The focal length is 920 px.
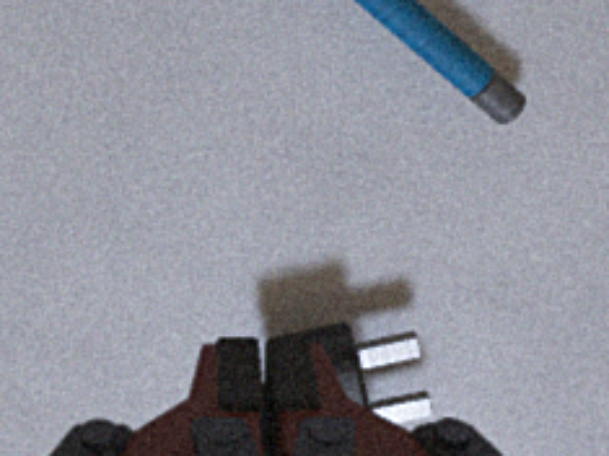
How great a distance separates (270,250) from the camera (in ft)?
0.828

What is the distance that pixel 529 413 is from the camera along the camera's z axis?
28.8 centimetres

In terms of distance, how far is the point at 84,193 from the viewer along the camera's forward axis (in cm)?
23.9

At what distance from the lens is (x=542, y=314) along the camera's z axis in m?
0.270

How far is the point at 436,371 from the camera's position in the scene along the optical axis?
0.909 ft

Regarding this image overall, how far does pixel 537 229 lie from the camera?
25.6 cm

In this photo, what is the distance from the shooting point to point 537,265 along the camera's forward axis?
262mm

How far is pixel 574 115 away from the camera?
241mm
